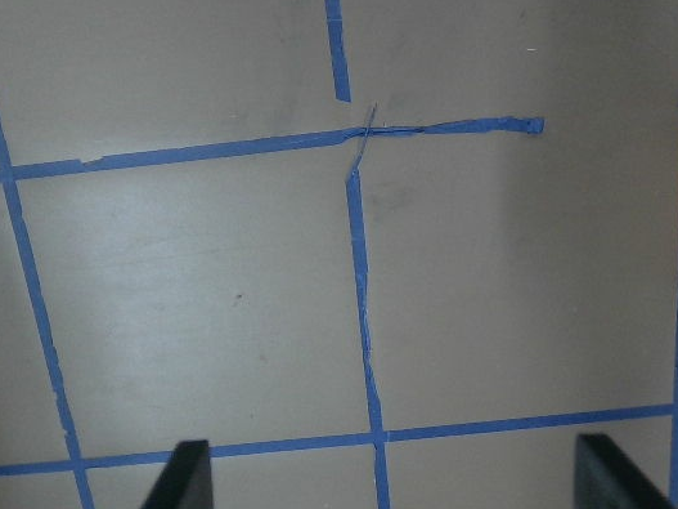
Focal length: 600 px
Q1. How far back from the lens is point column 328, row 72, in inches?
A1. 15.8 inches

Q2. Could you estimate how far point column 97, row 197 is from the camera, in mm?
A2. 425 millimeters

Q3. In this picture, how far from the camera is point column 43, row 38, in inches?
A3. 15.8 inches

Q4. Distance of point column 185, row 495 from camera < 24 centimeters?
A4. Yep

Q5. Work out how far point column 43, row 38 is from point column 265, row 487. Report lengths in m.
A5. 0.367 meters

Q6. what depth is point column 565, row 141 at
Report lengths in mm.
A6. 408 millimeters

